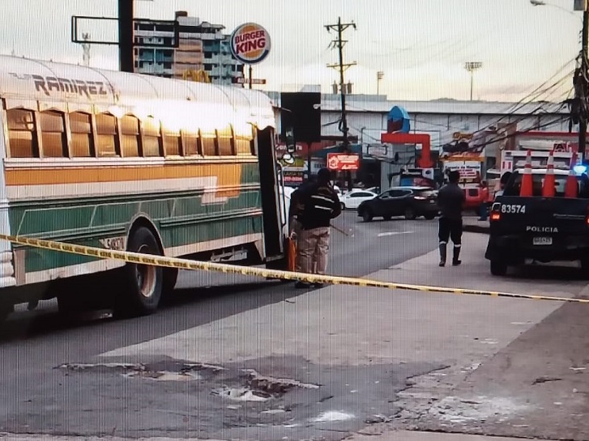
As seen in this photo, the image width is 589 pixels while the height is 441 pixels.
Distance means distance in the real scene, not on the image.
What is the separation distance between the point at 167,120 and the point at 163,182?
0.68 metres

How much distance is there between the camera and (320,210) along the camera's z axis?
14.3 m

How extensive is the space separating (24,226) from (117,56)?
278cm

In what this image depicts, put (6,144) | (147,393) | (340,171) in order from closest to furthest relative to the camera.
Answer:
(147,393) < (6,144) < (340,171)

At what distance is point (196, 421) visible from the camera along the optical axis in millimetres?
7204

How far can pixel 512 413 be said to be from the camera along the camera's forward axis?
289 inches

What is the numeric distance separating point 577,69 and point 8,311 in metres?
7.37

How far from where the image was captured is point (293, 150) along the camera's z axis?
15758mm

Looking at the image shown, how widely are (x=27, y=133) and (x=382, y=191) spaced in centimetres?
971

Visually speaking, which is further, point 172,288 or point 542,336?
point 172,288

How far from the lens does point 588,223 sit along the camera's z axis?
15079 mm

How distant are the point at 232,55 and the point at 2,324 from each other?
166 inches

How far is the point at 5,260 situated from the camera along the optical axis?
9739 millimetres

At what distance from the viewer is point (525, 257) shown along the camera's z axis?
1513cm

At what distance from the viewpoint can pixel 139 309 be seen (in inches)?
462

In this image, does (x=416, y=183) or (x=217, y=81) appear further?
(x=416, y=183)

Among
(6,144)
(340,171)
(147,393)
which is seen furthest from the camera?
(340,171)

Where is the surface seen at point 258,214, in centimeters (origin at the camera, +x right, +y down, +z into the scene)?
(-47, -8, 1469)

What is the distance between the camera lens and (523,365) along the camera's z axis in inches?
351

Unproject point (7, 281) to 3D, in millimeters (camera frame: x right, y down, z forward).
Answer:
(-2490, 528, 9770)

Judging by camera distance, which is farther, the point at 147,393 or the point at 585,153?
the point at 585,153

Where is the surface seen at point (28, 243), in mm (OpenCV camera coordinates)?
(-2095, 185, 8871)

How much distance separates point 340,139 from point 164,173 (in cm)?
369
